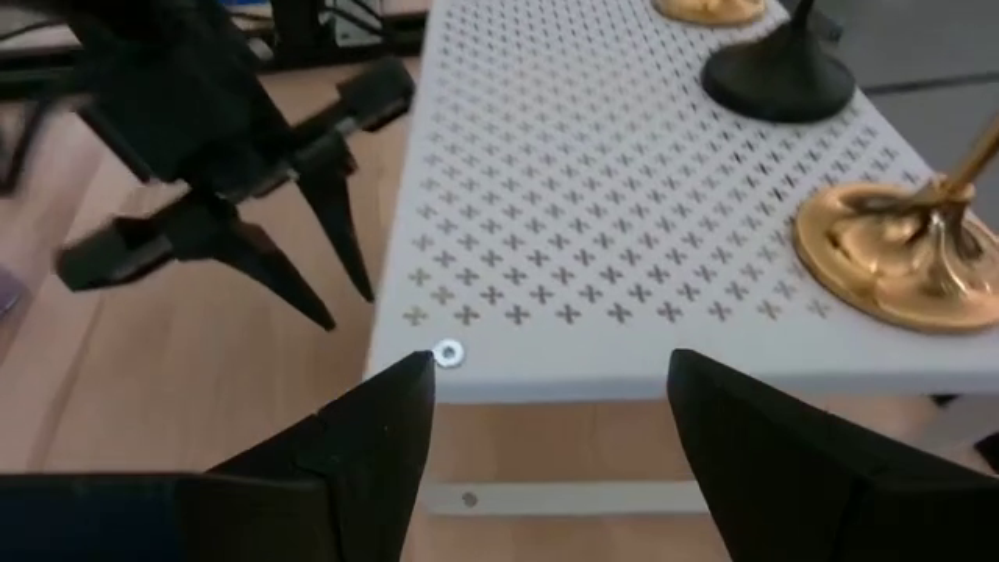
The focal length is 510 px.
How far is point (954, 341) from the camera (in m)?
0.148
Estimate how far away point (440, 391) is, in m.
0.144
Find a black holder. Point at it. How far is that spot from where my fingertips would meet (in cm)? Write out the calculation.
Where the fingertips would meet: pixel (551, 370), depth: about 10.9 cm
Black holder: pixel (775, 78), depth: about 22.8 cm
Ahead = object depth - fingertip depth = 22.8 - 10.9 = 11.9 cm
Right of the fingertips: about 11.4 cm
Down from the fingertips: about -11.2 cm
Total distance = sqrt(ahead^2 + right^2 + down^2) = sqrt(11.9^2 + 11.4^2 + (-11.2)^2) = 19.9 cm
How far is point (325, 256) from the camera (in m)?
0.364
